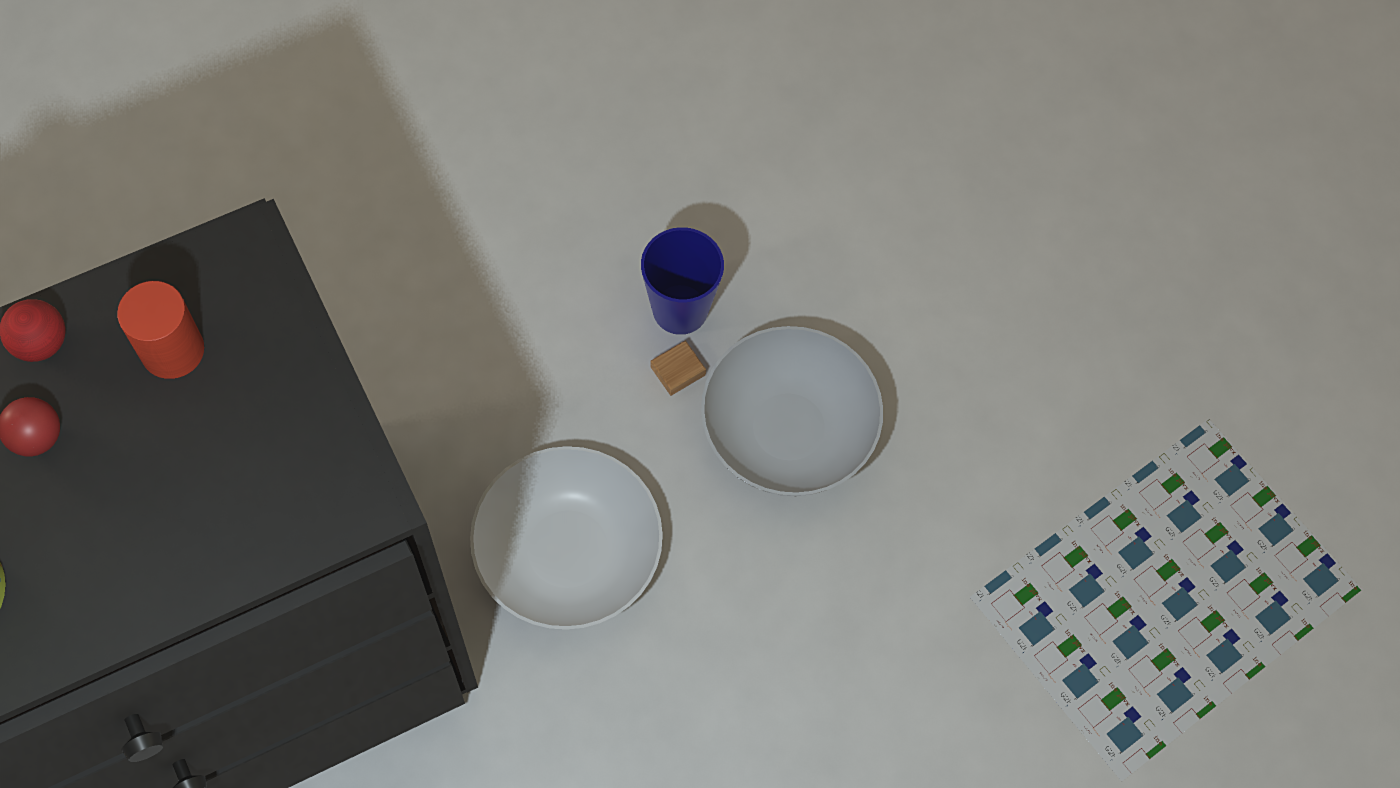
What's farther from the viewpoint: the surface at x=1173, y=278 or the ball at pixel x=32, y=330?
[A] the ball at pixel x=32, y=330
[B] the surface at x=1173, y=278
B
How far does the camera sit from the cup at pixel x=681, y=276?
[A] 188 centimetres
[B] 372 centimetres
A
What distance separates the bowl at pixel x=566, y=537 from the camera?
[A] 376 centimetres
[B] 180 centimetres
B
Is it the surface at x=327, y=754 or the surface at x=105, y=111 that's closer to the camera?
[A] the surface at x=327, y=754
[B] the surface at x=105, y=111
A
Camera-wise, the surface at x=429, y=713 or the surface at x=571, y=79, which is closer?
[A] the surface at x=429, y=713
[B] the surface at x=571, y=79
A
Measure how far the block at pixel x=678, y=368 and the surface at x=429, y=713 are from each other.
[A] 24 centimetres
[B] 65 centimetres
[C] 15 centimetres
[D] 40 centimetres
D
